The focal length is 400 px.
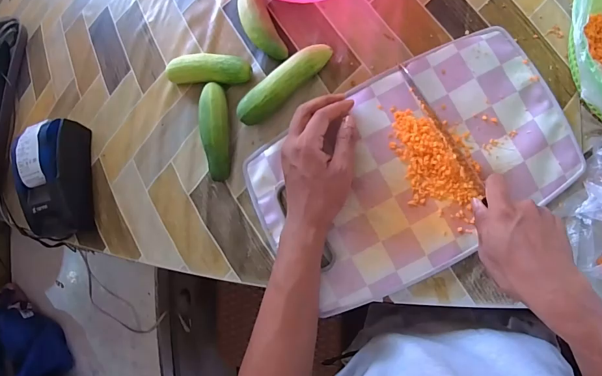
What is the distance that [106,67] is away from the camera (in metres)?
0.568

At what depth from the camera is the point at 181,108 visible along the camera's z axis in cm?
51.8

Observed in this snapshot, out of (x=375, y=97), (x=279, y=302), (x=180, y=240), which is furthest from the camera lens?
(x=180, y=240)

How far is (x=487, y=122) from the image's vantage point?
401 mm

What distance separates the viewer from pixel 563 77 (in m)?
0.396

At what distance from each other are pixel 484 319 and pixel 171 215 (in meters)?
0.433

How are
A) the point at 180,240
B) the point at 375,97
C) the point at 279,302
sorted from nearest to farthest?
the point at 279,302
the point at 375,97
the point at 180,240

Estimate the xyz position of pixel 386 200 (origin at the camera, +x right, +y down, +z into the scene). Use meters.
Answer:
(0.092, 0.014, 0.424)

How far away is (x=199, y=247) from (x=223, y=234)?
37 millimetres

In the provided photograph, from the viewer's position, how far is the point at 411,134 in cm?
41.8

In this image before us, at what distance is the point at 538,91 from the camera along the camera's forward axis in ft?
1.259

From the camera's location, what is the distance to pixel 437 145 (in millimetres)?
408

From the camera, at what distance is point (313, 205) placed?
0.393 meters

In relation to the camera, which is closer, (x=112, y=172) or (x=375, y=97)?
(x=375, y=97)

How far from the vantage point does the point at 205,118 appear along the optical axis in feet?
1.531

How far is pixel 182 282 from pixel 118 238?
326mm

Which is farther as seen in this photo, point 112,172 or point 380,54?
point 112,172

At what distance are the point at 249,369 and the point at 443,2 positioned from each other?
0.486 m

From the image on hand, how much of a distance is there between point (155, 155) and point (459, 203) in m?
0.392

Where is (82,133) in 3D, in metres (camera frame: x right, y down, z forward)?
(-0.349, -0.078, 0.559)

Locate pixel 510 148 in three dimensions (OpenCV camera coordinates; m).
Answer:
(0.225, -0.042, 0.389)

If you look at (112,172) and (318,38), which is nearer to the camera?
(318,38)

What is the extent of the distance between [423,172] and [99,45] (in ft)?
1.798
